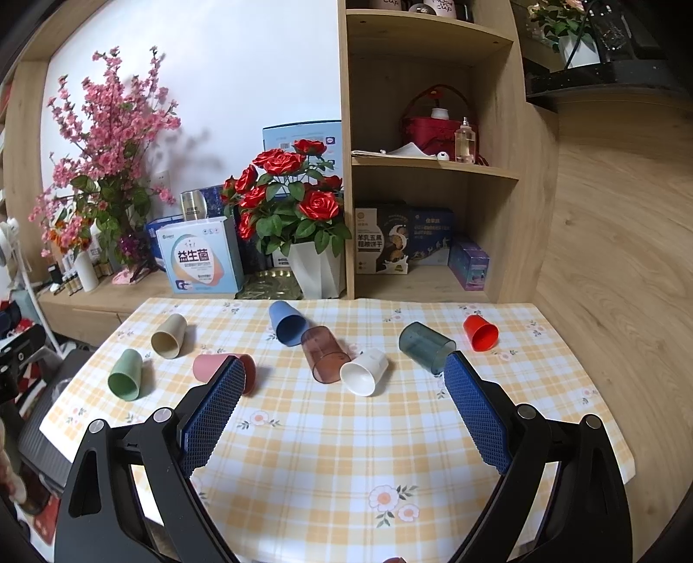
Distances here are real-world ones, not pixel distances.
Measured point to point, the point at (283, 250) and the point at (402, 274) are 42.9cm apart.
The actual distance between the point at (175, 123) and the point at (174, 327) is close to 65.3cm.
The estimated depth of the point at (174, 327) from the camera is 50.3cm.
The point at (270, 300) is at a depth of 70.0cm.
The point at (402, 274) has a depth from the camera of 86.0cm.
The depth of the point at (418, 411) is 38.0cm.
Measured from the camera, the closer of the point at (283, 250) and the point at (475, 174) is the point at (283, 250).
